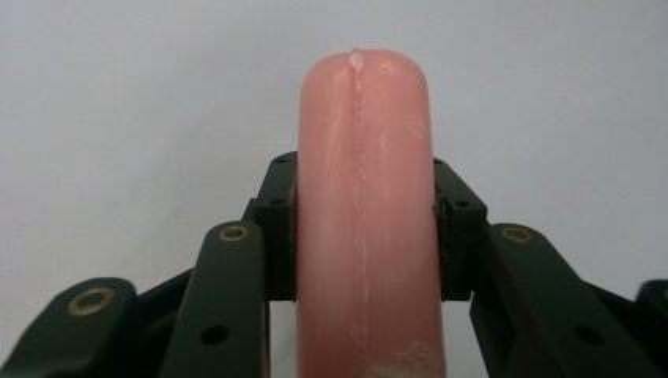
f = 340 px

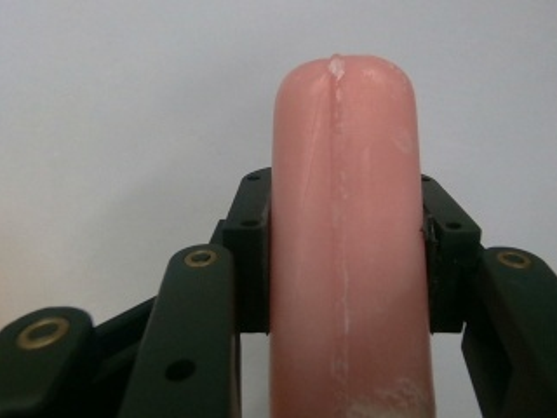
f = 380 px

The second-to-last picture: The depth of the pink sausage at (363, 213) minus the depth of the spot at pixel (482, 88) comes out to -91mm.
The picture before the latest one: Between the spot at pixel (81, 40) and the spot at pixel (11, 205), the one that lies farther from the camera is the spot at pixel (81, 40).
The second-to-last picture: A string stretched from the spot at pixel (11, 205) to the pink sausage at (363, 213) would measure 165mm.
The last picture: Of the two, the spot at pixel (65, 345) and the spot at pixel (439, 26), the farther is the spot at pixel (439, 26).
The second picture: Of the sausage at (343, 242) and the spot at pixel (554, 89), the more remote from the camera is the spot at pixel (554, 89).
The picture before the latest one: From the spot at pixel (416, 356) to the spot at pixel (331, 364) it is 18mm.
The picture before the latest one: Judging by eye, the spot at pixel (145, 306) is 66mm from the camera.
